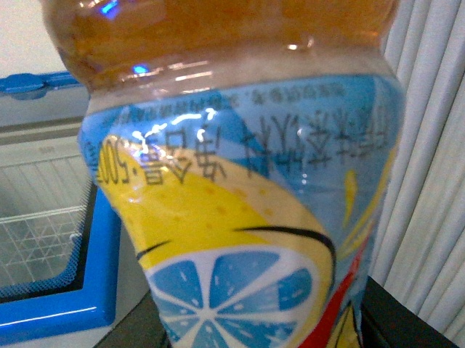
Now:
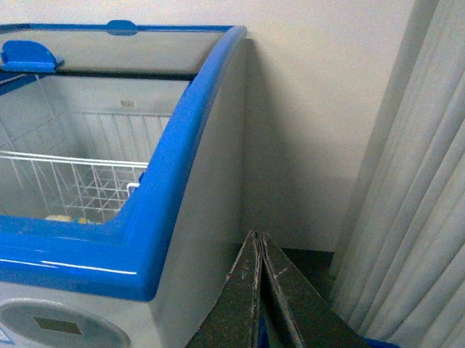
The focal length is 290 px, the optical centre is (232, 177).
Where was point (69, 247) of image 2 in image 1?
[44, 305]
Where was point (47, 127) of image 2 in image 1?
out of view
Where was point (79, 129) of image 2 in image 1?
out of view
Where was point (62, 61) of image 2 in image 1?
out of view
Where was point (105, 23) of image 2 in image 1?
[4, 76]
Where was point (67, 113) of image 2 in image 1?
out of view
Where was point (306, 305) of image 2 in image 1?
on the gripper
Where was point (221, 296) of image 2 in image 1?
on the gripper
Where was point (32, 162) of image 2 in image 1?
out of view
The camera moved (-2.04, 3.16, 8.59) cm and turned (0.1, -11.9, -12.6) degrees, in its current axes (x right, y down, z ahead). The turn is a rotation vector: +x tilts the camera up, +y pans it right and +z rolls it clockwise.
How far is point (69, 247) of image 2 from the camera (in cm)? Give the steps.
Match in image 1: (44, 305)
Lens distortion: small
Without the rotation = (44, 305) rotated by (-0.1, 11.9, 12.6) degrees = (100, 258)
Disparity in x = 100 - 69 = 31 px
Pixels from centre = 100 - 232 = -132 px
Depth = (focal length * move right - pixels from centre * move ahead) / disparity = (290 * (-2.04) - (-132) * 8.59) / 31 = (-591.6 - (-1133.88)) / 31 = 542.28 / 31 = 17.5 cm
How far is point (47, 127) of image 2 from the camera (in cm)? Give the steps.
Match in image 1: out of view, so can't triangulate
Depth by eye ~ 69.4 cm
